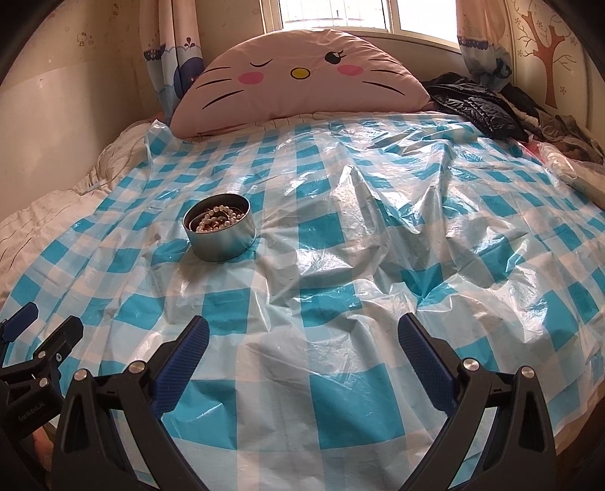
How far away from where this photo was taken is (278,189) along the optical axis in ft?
1.293

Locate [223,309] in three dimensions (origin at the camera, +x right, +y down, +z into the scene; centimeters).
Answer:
(-8.2, 5.8, 22.5)

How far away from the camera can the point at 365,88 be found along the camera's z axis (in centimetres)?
70.2

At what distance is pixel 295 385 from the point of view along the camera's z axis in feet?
0.472

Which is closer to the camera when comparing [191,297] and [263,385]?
[263,385]

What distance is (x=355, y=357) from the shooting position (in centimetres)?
15.5

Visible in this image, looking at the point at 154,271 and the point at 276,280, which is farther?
the point at 154,271

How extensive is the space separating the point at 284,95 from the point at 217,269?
79.2 cm

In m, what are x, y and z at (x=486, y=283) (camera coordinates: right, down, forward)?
(0.197, 0.032, 0.193)

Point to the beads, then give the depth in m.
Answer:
[217, 219], 0.313 m

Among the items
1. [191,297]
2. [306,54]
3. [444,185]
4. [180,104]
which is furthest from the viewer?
[180,104]

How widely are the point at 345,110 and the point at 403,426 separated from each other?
3.091 feet

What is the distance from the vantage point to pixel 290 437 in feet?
0.390

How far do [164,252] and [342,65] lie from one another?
895 millimetres

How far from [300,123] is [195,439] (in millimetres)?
884

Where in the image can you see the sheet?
(378, 245)

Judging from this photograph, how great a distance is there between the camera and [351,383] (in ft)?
0.454

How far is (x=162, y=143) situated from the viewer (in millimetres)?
658

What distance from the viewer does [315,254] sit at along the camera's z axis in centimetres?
27.0
